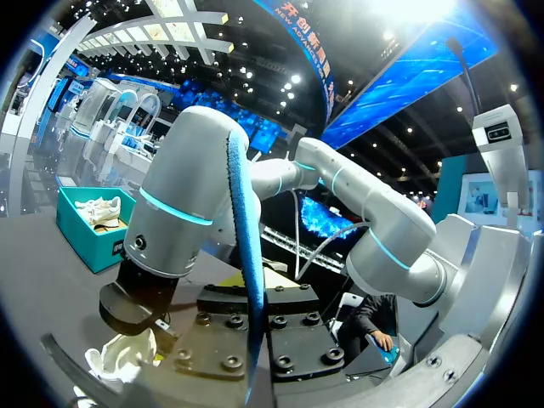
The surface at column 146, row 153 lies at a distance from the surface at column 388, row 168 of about 28 ft.
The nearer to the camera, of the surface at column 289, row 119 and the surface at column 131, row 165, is the surface at column 131, row 165.
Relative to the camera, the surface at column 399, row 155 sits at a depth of 16 ft.
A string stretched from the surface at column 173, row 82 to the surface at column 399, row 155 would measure 31 ft.
